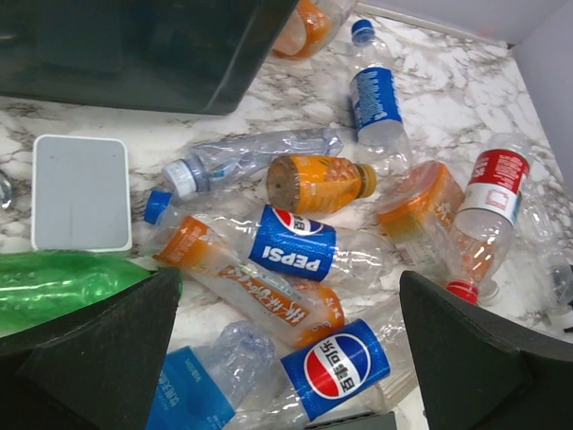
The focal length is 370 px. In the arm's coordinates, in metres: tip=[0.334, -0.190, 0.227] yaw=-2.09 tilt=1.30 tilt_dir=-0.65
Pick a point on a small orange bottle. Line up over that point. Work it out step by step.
Small orange bottle: pixel (309, 185)
Where the gripper would land: (196, 336)
Error right in the image ≈ 0.078 m
Error up in the image ≈ 0.137 m
Image right, in the arm's axes = (cos(yaw), sin(yaw)) = (cos(-2.09), sin(-2.09)) = (-0.496, -0.868)
Image up, in the arm's axes = (-sin(yaw), cos(yaw)) = (0.868, -0.496)
Move = error right · image right + error up · image up = 0.078 · (-0.496, -0.868) + 0.137 · (0.868, -0.496) = (0.080, -0.136) m
Goal = tip + move = (0.334, -0.190) + (0.080, -0.136) = (0.414, -0.326) m
Distance to move = √(0.080² + (-0.136)²) = 0.158 m
Lined up to begin with (within 0.02 m)? 0.158 ≥ 0.02, so no
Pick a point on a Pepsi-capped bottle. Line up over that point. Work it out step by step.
Pepsi-capped bottle: pixel (293, 245)
Where the gripper would land: (196, 336)
Error right in the image ≈ 0.067 m
Error up in the image ≈ 0.076 m
Image right, in the arm's axes = (cos(yaw), sin(yaw)) = (cos(-2.09), sin(-2.09)) = (-0.496, -0.868)
Image up, in the arm's axes = (-sin(yaw), cos(yaw)) = (0.868, -0.496)
Move = error right · image right + error up · image up = 0.067 · (-0.496, -0.868) + 0.076 · (0.868, -0.496) = (0.033, -0.096) m
Goal = tip + move = (0.334, -0.190) + (0.033, -0.096) = (0.367, -0.286) m
Distance to move = √(0.033² + (-0.096)²) = 0.102 m
Lined up to begin with (within 0.02 m)? 0.102 ≥ 0.02, so no
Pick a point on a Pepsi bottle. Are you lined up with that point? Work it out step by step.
Pepsi bottle: pixel (366, 354)
Where the gripper would land: (196, 336)
Error right in the image ≈ 0.118 m
Error up in the image ≈ -0.017 m
Image right, in the arm's axes = (cos(yaw), sin(yaw)) = (cos(-2.09), sin(-2.09)) = (-0.496, -0.868)
Image up, in the arm's axes = (-sin(yaw), cos(yaw)) = (0.868, -0.496)
Move = error right · image right + error up · image up = 0.118 · (-0.496, -0.868) + (-0.017) · (0.868, -0.496) = (-0.073, -0.094) m
Goal = tip + move = (0.334, -0.190) + (-0.073, -0.094) = (0.261, -0.284) m
Distance to move = √((-0.073)² + (-0.094)²) = 0.119 m
Lined up (within 0.02 m)? 0.119 ≥ 0.02, so no
